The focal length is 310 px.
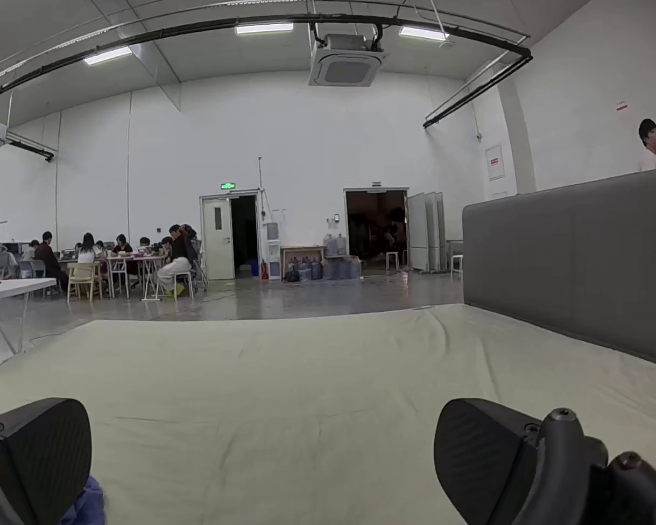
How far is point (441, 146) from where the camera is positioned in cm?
782.2

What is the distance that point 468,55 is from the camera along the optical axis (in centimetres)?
633.5

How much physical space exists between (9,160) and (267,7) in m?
9.045

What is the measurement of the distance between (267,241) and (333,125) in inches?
133.89

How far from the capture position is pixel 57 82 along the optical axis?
453.7cm

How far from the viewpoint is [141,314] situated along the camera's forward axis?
11.402 ft

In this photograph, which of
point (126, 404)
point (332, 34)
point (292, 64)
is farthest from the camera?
point (292, 64)

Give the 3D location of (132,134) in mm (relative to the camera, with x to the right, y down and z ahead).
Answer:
(-4981, -3407, 6378)

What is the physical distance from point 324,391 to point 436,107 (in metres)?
8.948

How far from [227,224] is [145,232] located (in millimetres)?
2148

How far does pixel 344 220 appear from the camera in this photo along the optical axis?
7479 mm

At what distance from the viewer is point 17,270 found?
13.126 feet

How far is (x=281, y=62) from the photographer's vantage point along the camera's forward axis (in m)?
6.500

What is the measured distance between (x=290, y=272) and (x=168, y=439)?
20.588 feet

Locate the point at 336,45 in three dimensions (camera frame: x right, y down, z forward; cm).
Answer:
(25.9, -287.3, 346.0)

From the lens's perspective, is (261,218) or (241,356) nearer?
(241,356)

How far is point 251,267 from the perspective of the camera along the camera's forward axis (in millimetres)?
7482

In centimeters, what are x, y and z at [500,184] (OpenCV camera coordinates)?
(473.7, -197.8, 743.8)

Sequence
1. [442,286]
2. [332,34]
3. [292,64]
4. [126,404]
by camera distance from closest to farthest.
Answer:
[126,404] → [332,34] → [442,286] → [292,64]

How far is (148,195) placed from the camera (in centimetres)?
660.3

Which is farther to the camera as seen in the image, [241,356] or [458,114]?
[458,114]

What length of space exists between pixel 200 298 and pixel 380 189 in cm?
507.4

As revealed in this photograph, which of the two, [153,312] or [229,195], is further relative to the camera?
[229,195]
